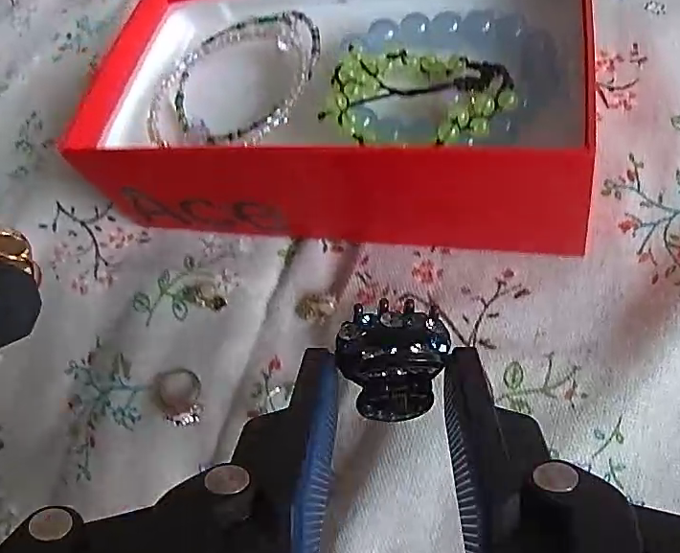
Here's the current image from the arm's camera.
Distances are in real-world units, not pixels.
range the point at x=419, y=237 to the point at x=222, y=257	7.7 centimetres.
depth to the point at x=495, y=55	17.0 centimetres.
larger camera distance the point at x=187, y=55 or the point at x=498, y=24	The point at x=187, y=55.
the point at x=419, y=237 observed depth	19.1 centimetres.
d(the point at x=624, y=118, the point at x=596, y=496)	16.8 centimetres.
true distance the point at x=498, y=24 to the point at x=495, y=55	1.2 centimetres.
